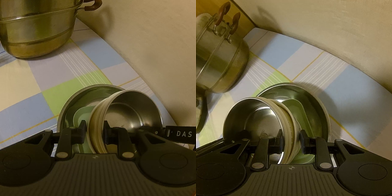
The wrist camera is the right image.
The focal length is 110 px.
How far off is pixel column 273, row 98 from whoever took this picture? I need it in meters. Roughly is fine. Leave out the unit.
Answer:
0.26
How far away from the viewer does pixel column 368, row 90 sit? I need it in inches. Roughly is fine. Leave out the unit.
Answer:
8
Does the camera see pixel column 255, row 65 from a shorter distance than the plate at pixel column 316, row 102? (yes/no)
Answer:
No.
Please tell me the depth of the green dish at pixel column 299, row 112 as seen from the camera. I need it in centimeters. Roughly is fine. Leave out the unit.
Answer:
23
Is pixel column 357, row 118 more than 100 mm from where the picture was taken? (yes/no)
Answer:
Yes.
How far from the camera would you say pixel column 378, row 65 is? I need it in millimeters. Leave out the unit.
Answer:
168
